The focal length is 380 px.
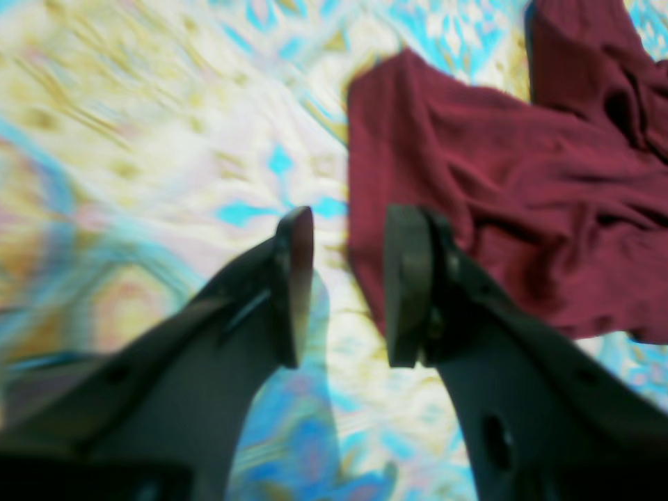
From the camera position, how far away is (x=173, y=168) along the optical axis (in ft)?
0.548

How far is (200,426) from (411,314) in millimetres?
51

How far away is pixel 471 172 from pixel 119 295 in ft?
0.583

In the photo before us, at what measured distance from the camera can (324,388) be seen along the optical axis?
16.5cm

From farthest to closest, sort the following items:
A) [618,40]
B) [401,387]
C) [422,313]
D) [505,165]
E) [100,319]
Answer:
1. [618,40]
2. [505,165]
3. [401,387]
4. [100,319]
5. [422,313]

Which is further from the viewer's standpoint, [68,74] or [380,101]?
[380,101]

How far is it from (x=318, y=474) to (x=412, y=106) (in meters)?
0.182

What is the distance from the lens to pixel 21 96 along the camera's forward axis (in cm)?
15.6

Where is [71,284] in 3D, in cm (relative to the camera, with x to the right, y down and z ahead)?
(-9.6, 1.2, 14.6)

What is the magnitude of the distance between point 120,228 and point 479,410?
0.476 ft

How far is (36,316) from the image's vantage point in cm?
14.1

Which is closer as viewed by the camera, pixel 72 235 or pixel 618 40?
pixel 72 235

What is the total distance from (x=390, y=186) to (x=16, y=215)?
0.509 ft

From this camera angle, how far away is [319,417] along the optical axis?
0.530 ft

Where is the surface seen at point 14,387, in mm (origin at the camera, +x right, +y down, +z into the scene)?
(-107, 46, 134)

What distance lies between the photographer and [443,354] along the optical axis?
9.2 centimetres

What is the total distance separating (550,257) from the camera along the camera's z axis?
0.205m

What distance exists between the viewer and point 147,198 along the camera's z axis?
161 millimetres

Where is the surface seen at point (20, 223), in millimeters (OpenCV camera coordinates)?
(-114, -10, 146)

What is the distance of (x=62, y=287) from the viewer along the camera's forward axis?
145 millimetres

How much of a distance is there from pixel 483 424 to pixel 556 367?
0.95 inches

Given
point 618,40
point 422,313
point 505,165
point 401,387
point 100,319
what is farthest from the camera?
point 618,40
